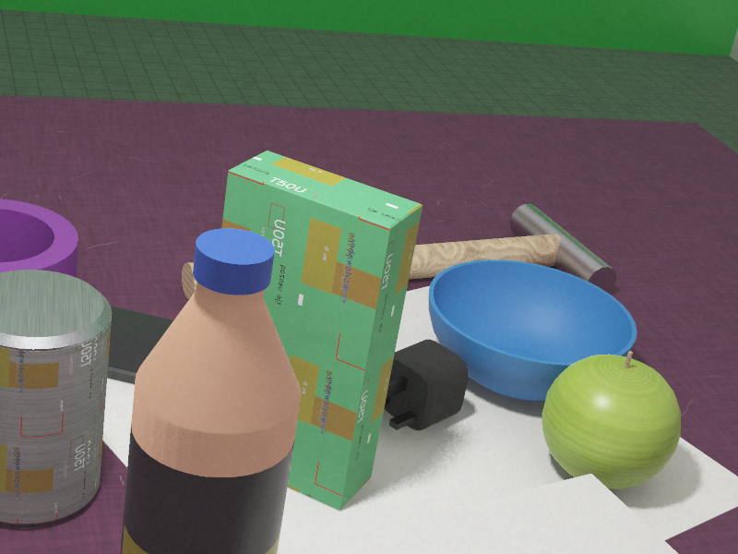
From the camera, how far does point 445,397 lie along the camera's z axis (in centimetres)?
76.2

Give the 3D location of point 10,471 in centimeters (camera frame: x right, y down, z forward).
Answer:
(-17.3, 9.4, 62.1)

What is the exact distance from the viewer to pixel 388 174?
3.681ft

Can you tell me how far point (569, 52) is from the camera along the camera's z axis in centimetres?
418.6

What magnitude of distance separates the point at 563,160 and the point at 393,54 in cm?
271.5

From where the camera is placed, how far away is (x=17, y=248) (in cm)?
85.4

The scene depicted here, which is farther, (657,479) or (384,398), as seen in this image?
(657,479)

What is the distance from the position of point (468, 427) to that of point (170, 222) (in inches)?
12.23

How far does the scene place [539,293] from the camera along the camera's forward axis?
0.89 meters

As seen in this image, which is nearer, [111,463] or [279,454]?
[279,454]

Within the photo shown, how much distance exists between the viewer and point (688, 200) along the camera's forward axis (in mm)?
1176

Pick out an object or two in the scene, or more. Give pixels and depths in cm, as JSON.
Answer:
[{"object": "bowl", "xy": [524, 323], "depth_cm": 88.5}, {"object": "bottle", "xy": [214, 415], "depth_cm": 48.8}]

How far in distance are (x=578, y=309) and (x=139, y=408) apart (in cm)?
44.2

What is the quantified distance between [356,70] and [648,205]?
2.60 metres

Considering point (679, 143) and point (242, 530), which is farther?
point (679, 143)

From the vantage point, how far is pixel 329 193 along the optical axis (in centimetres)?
63.8

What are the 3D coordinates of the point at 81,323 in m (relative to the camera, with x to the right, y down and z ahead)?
(-0.136, 0.022, 0.610)

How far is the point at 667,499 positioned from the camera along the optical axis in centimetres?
74.9
